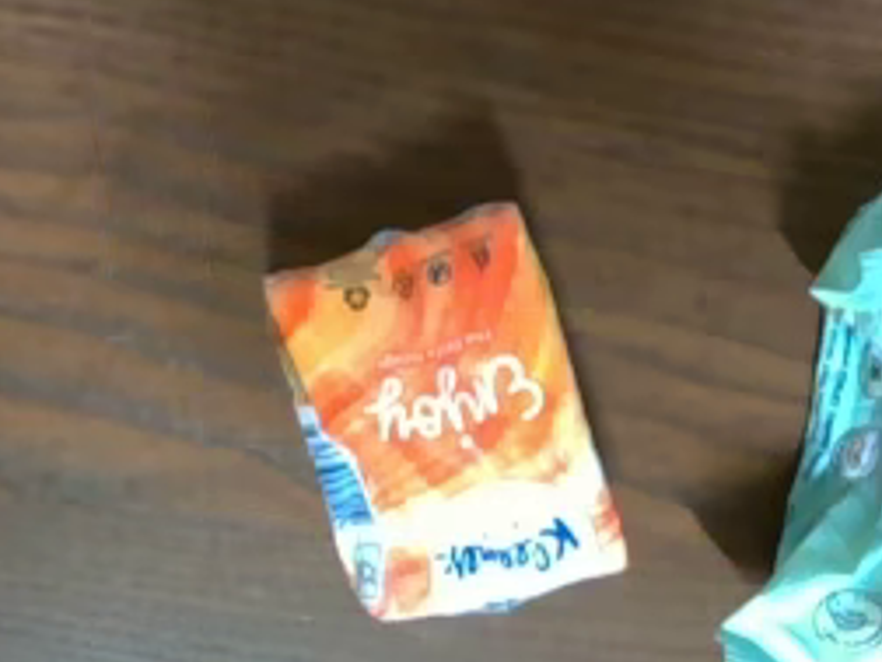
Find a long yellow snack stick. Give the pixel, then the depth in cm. not in the image
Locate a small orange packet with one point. column 446, row 411
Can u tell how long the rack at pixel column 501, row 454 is rack not visible
